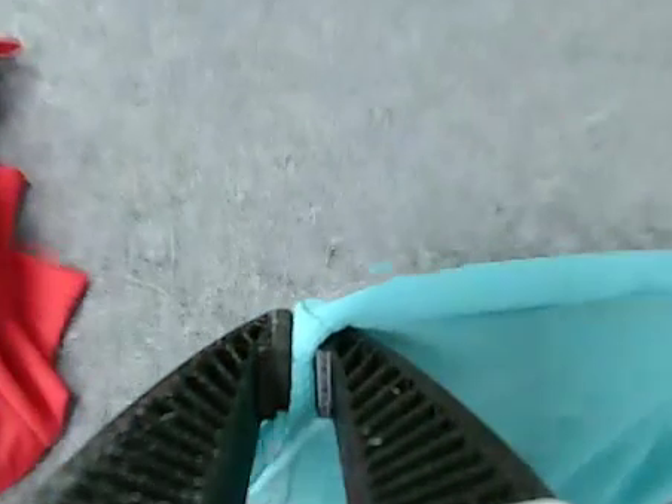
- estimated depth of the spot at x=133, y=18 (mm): 401
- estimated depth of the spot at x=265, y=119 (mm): 375
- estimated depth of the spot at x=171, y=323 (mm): 322
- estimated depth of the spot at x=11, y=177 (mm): 318
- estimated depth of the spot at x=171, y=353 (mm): 315
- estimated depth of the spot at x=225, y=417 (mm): 102
